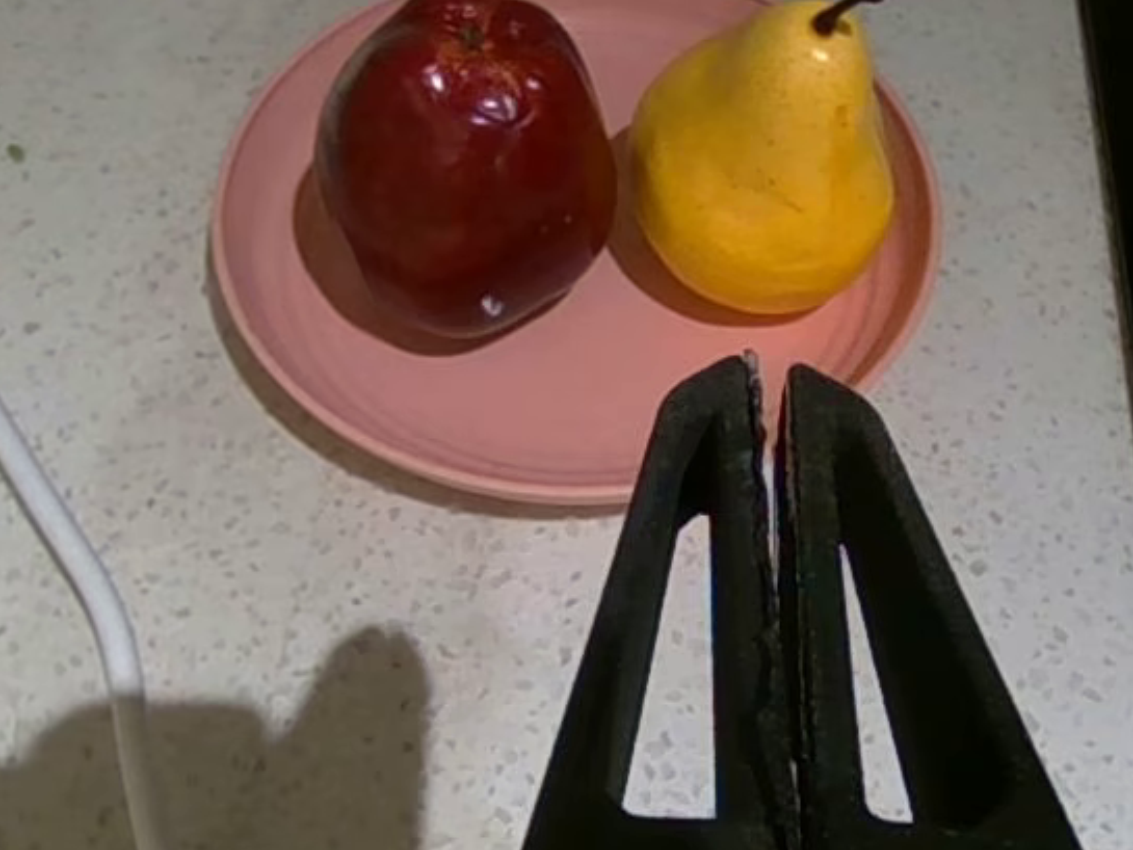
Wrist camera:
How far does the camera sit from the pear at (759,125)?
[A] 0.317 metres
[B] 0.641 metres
A
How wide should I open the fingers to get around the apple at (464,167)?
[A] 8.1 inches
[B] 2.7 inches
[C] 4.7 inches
B
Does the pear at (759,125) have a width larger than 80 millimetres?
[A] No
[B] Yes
A
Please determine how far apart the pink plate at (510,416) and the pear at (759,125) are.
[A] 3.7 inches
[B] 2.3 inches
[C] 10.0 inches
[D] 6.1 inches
A
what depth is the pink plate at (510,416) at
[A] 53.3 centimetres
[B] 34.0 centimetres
B
